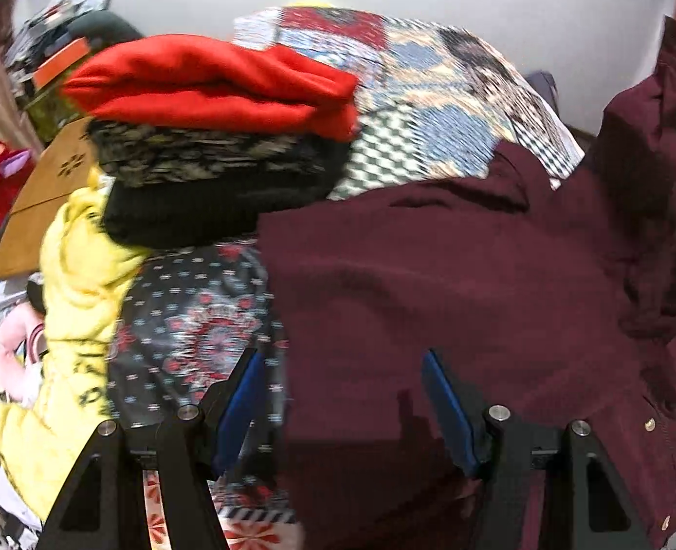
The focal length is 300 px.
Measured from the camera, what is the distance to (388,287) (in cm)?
20.0

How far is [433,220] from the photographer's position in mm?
237

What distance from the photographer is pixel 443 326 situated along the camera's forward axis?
186mm

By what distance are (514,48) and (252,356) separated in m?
1.78

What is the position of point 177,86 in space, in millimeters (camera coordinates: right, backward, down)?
(-110, -153, -128)

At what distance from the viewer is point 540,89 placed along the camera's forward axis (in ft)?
3.44

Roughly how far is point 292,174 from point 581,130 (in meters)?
2.25

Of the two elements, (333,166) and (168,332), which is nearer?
(168,332)

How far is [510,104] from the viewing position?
451 mm

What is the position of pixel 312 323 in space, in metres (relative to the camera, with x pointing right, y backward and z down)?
(-0.017, -0.196, 0.032)

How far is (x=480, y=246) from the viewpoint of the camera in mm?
226

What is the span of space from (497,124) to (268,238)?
1.215 ft

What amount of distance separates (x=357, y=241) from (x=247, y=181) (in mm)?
103

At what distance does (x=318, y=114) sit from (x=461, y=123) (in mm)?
222

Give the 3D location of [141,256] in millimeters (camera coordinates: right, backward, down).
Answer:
(-209, -269, -21)

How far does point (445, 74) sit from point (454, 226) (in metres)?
0.43

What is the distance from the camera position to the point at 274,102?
18.7 centimetres

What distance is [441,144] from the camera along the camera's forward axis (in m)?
0.31

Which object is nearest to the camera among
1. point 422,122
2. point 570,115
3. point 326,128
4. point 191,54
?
point 191,54

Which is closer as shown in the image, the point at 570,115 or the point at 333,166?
the point at 333,166

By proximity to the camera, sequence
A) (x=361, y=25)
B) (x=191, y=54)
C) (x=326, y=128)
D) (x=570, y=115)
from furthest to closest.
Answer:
(x=570, y=115) → (x=361, y=25) → (x=326, y=128) → (x=191, y=54)

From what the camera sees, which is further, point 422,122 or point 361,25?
point 361,25

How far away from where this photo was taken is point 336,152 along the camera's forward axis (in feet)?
0.92
